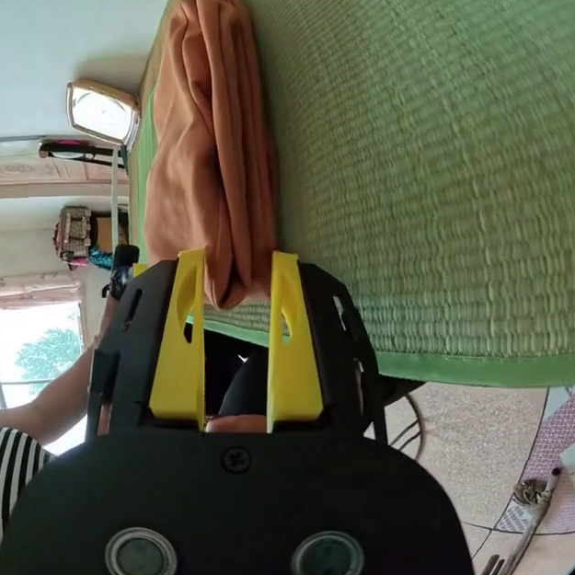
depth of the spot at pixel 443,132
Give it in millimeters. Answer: 106 mm
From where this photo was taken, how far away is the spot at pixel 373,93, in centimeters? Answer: 13.0 cm
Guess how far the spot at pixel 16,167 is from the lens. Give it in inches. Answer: 41.6 in
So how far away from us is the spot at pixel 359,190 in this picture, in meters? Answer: 0.150 m
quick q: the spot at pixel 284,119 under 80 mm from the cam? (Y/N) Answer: N
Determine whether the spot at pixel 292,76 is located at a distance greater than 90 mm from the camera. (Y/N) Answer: Y
